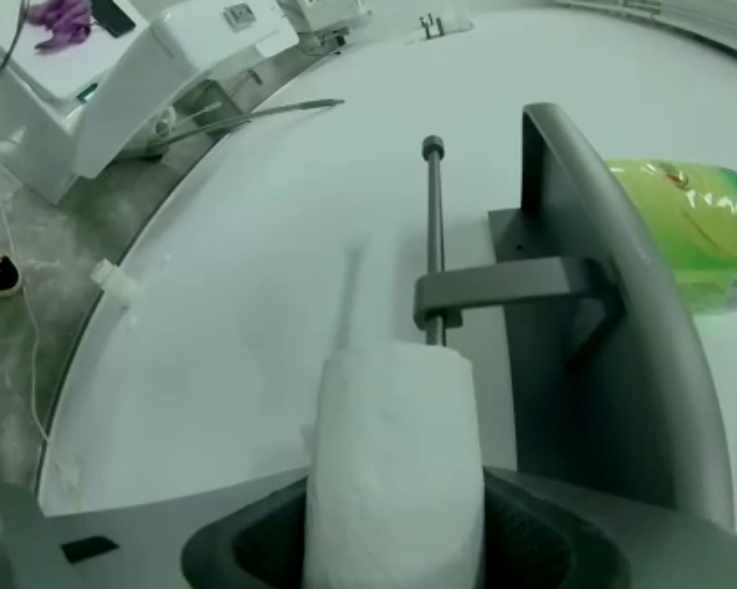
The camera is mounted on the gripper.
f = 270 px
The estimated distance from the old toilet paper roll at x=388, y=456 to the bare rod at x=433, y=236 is 11 centimeters.
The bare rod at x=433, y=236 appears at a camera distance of 14 centimeters.
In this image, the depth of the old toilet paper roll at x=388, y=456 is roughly 6 centimeters.
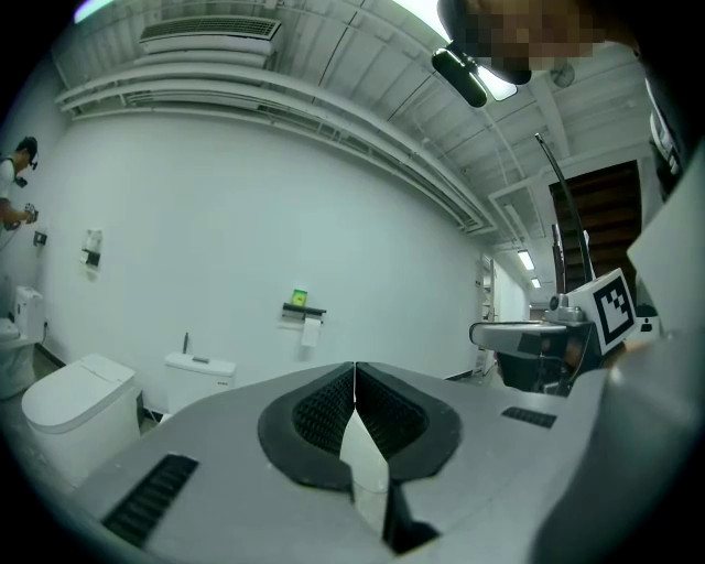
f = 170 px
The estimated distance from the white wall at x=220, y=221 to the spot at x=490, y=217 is 301 centimeters.
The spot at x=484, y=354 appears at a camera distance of 236 centimeters.
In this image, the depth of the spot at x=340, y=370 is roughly 9 centimeters.
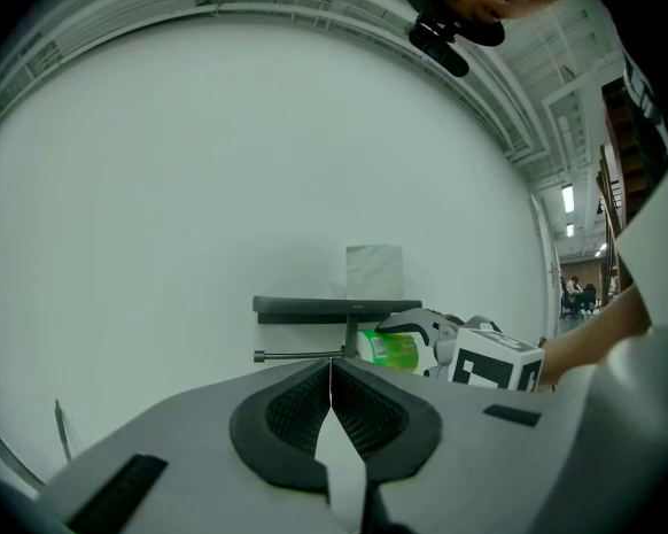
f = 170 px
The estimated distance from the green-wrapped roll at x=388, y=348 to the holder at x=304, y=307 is 14 centimeters.
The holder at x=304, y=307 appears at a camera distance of 22 centimeters.
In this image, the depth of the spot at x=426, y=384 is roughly 7 centimeters.
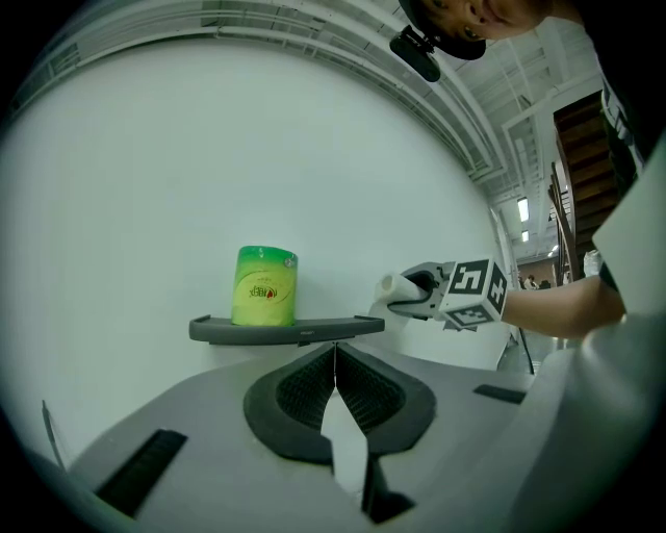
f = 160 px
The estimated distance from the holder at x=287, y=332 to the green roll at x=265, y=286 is 6 centimeters.
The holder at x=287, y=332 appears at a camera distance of 18 centimeters.
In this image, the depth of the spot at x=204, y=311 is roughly 21 centimeters.
